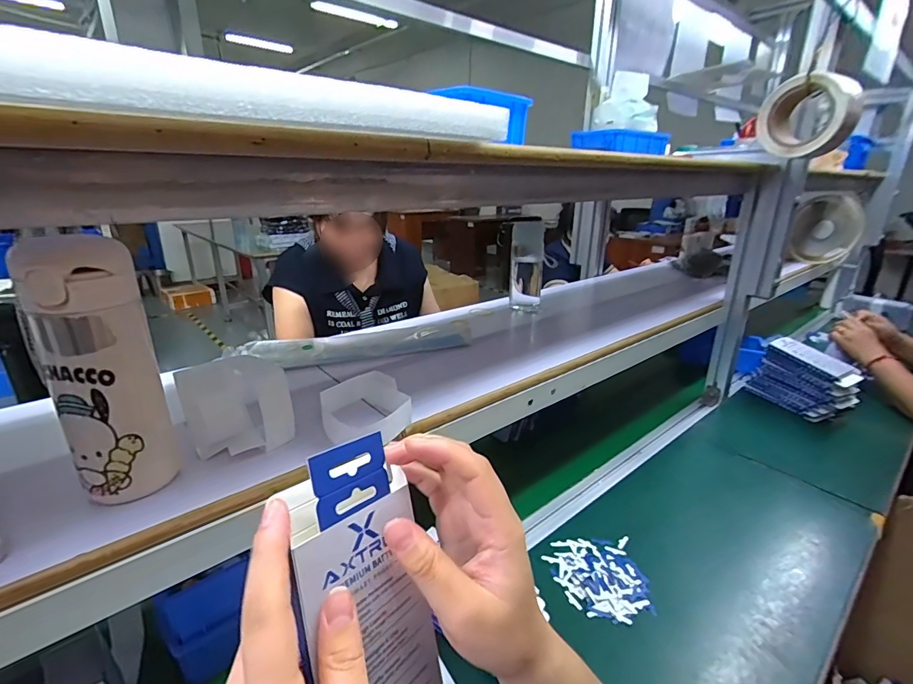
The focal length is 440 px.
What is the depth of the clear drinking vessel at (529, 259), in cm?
83.3
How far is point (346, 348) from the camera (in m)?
0.62
